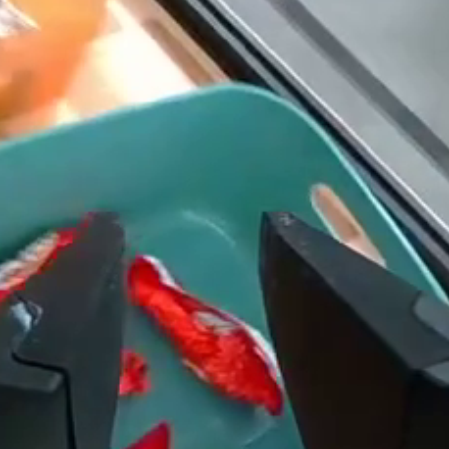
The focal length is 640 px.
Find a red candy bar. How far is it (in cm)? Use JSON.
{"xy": [226, 353], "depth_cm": 25.5}
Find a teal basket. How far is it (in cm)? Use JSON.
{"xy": [210, 157], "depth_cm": 28.4}
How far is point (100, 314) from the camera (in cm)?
7.2
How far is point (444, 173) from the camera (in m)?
1.593
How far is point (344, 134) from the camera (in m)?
0.348
